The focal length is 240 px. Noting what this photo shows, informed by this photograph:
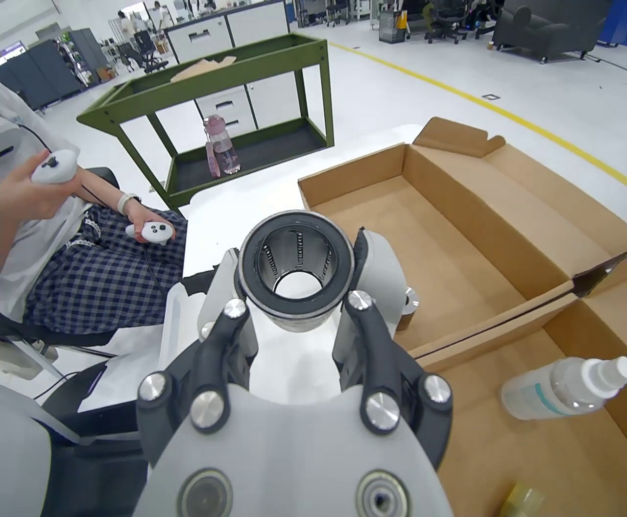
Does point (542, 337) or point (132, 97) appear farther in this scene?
point (132, 97)

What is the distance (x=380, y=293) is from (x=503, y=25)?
14.457ft

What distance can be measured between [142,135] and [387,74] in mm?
2945

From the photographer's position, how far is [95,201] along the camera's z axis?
597 millimetres

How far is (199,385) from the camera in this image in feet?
0.21

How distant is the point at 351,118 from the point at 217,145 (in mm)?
1572

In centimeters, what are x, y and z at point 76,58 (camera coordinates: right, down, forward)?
(-411.0, -343.9, 377.5)

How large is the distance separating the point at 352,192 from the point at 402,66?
3.29 m

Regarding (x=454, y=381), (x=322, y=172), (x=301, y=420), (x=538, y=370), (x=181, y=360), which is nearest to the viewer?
(x=301, y=420)

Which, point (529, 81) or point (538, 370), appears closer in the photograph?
point (538, 370)

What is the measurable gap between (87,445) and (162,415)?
744 mm

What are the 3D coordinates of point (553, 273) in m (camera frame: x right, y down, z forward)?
(0.265, 0.027, 0.229)

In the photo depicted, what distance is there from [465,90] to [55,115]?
6.43 metres

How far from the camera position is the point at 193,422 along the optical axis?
0.174 feet

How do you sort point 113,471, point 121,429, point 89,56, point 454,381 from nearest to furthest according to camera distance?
1. point 454,381
2. point 113,471
3. point 121,429
4. point 89,56

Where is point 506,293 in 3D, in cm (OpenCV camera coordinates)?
(25.5, 5.6, 28.1)

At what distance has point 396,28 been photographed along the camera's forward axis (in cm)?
352.6

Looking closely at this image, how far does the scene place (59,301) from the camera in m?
0.49

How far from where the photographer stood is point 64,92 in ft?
12.96

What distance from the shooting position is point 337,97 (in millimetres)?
2403

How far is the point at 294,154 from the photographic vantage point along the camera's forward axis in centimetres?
94.5

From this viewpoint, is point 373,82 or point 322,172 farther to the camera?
point 373,82

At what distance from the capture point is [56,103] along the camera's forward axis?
4140 millimetres
